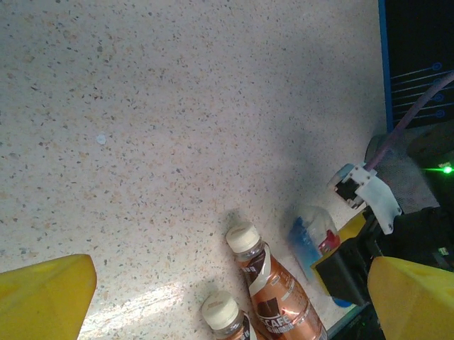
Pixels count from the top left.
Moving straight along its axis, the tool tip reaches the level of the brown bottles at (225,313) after 9.4 centimetres.
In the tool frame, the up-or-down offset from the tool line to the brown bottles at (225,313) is 15.6 centimetres down.
